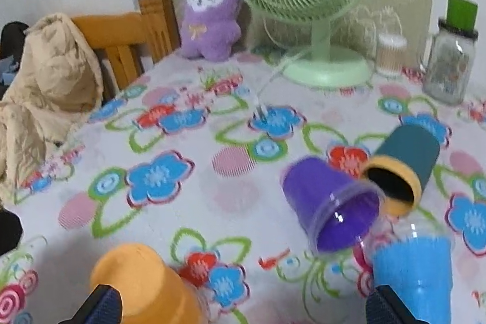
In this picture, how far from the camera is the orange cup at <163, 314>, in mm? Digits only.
178
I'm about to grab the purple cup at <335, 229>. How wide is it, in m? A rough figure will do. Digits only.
0.06
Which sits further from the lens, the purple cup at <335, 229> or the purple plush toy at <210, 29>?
purple plush toy
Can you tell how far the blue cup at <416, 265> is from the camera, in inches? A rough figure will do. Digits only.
7
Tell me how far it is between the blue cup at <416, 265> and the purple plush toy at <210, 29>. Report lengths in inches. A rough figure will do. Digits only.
20
